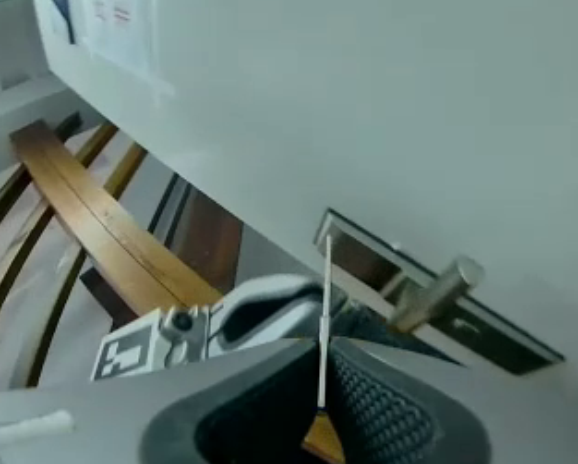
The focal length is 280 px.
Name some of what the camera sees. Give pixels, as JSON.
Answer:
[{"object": "key", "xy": [324, 322]}, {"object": "handle", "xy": [447, 287]}]

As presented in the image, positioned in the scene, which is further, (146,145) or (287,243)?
(146,145)

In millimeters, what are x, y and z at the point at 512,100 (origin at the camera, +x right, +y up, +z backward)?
(140, 83, -132)

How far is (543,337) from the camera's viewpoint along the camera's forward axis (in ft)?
0.717

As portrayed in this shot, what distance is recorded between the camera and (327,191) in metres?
0.282

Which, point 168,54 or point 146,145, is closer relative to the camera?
point 168,54

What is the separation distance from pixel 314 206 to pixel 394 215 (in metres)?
0.092

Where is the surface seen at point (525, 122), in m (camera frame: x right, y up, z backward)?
(0.152, 0.070, -0.134)

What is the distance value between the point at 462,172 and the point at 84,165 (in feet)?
3.788

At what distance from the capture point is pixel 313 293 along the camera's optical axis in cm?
20.1

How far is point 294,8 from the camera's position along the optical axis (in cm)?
17.8

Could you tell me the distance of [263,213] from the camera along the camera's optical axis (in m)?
0.375

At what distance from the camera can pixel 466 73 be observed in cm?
14.0

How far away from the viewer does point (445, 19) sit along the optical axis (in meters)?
0.126

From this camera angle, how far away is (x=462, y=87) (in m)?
0.147

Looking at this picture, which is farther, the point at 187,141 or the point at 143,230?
the point at 143,230

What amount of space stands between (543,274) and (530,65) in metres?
0.177

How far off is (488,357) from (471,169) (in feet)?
0.817
